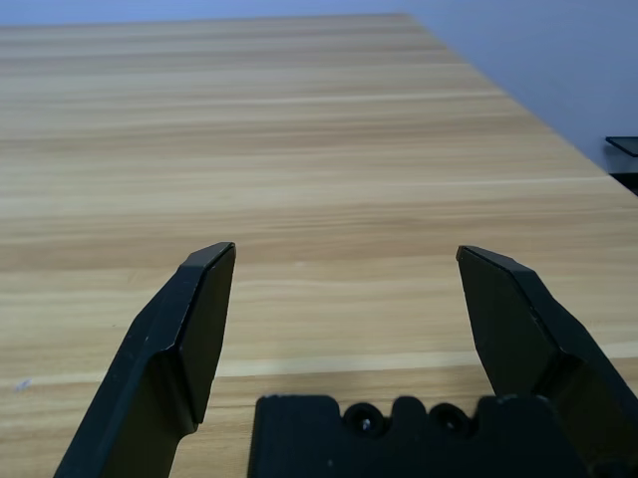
### How much distance separates the camera from the spot at pixel x=472, y=382? Tell me briefly.
The spot at pixel x=472, y=382 sits about 17.8 centimeters away.

### How much distance separates the camera from the spot at pixel x=432, y=149? Tell me briefly.
The depth is 37.0 centimeters.

### The spot at pixel x=209, y=296 is it farther from camera than the spot at pixel x=536, y=91?
No.

